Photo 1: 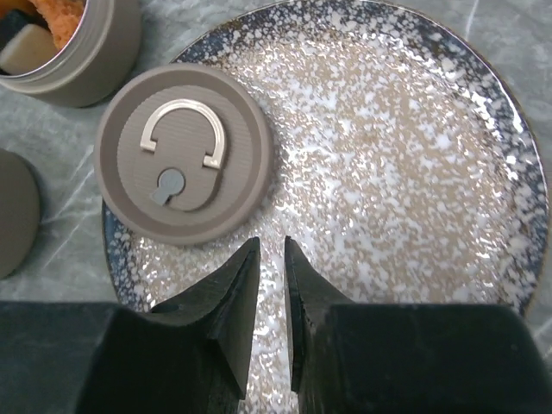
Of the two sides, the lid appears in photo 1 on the left.
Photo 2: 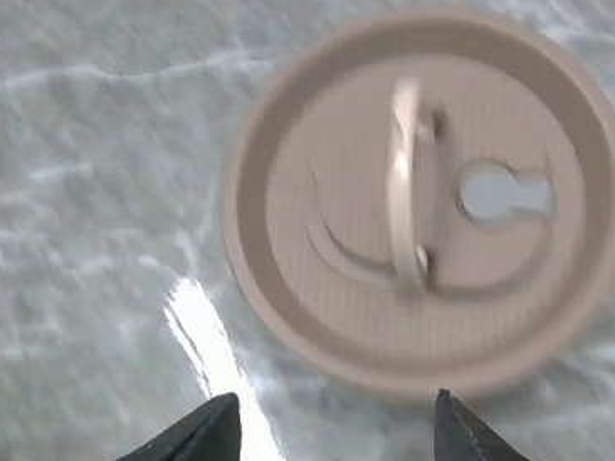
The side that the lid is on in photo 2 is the right.
